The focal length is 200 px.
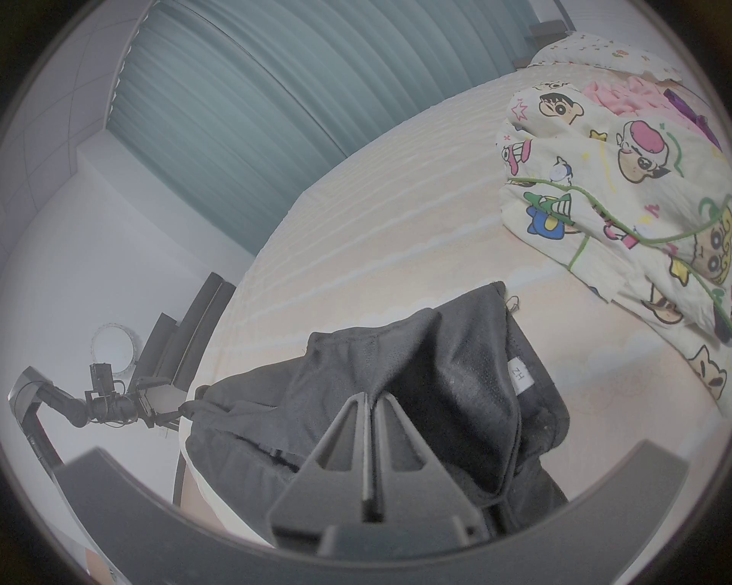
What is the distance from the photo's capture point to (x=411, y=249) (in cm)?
21.9

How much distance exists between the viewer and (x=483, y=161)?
0.230 meters

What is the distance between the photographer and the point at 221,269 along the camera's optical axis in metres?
1.929

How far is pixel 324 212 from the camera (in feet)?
1.755

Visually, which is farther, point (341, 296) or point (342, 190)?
point (342, 190)

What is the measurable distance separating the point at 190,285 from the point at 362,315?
7.667ft

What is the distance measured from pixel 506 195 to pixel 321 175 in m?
1.610

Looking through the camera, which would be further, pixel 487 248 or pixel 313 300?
pixel 313 300

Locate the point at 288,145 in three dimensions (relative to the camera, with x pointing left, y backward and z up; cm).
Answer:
(59.1, -123.7, 112.0)

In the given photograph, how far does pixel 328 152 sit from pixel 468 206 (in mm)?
1469

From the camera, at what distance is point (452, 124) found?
39.3 centimetres

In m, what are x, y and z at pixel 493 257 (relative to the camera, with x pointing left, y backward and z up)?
(-0.109, -0.150, 0.030)

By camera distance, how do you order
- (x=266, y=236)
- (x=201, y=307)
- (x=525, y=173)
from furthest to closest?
(x=266, y=236), (x=201, y=307), (x=525, y=173)

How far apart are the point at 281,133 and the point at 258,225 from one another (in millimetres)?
1036

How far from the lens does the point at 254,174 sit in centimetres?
144.2

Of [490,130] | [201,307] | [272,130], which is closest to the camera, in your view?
[490,130]

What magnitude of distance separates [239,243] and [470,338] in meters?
2.658

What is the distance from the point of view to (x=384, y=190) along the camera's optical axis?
36.6cm

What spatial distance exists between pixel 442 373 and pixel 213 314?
2173 millimetres

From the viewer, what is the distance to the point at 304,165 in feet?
4.488

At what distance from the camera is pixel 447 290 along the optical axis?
0.163 metres

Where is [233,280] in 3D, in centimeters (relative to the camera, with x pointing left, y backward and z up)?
(154.1, -204.8, 14.2)

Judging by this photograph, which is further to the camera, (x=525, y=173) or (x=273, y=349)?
(x=273, y=349)
